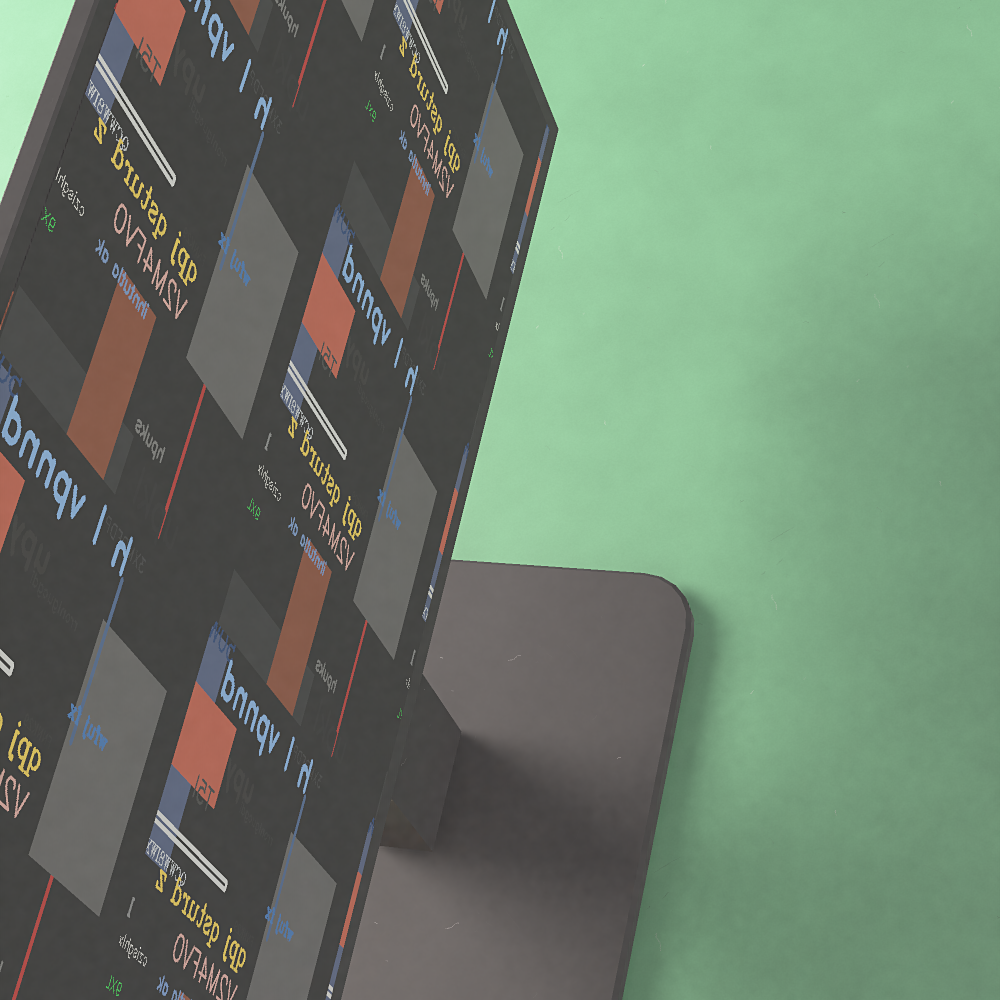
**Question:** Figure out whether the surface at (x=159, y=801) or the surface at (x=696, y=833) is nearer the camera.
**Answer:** the surface at (x=159, y=801)

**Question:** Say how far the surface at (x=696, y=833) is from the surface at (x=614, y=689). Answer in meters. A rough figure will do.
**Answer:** 0.07 meters

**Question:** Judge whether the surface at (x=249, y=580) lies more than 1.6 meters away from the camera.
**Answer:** no

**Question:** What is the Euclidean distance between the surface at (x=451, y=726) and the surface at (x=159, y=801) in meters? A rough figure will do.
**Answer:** 0.29 meters

